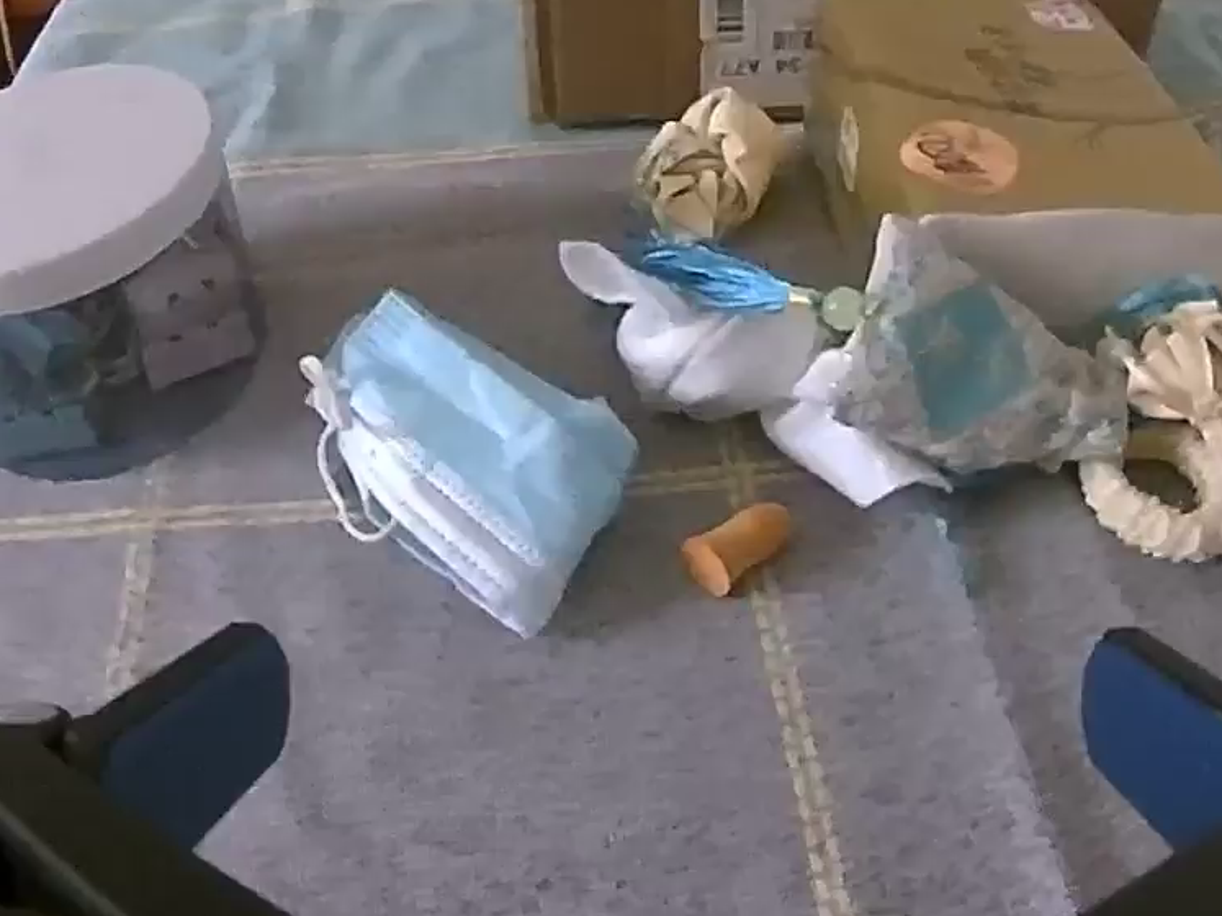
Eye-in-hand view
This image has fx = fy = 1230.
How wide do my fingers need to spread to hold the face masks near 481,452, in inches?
around 1.9in
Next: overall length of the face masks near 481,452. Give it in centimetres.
around 7.9cm
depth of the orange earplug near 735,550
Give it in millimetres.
around 271mm
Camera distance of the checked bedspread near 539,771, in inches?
around 9.4in
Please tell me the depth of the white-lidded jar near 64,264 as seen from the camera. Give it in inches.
around 10.1in
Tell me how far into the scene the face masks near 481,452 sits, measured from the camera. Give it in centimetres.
around 26.9cm
